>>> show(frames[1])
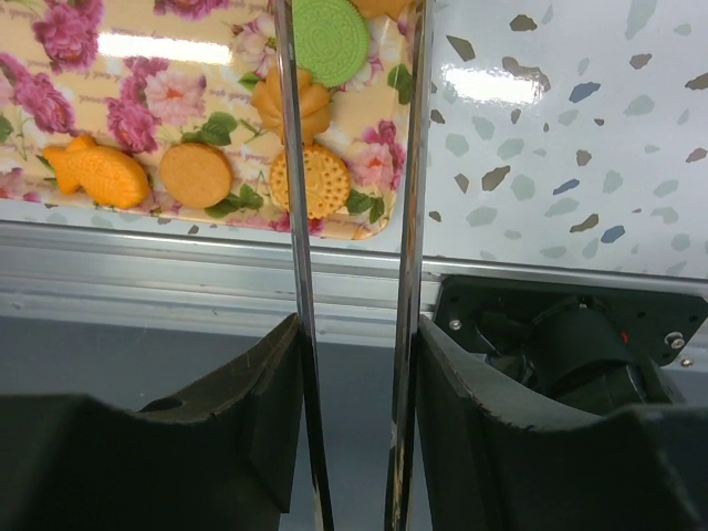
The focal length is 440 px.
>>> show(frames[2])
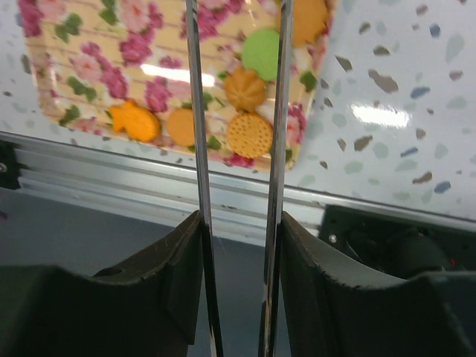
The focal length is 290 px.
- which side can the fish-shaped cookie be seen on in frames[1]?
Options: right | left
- left
